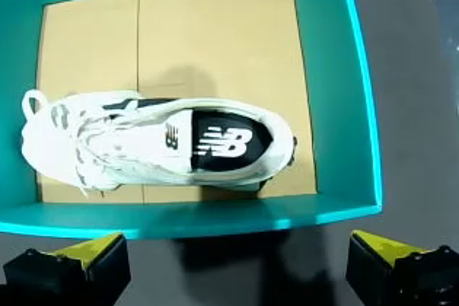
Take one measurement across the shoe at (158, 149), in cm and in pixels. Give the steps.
True span ≈ 7.4 cm
Opposite edges: (158, 99), (158, 184)
Apparent span = 184 − 99 = 85 px
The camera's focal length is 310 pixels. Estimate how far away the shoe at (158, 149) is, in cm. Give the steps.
Depth = focal length × true span / apparent span = 310 × 7.4 / 85 = 27.0 cm
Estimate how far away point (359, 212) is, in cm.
23.1
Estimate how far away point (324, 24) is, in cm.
31.3
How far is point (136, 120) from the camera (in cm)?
26.1
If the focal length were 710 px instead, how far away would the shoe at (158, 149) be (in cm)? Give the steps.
Depth = focal length × true span / apparent span = 710 × 7.4 / 85 = 61.8 cm
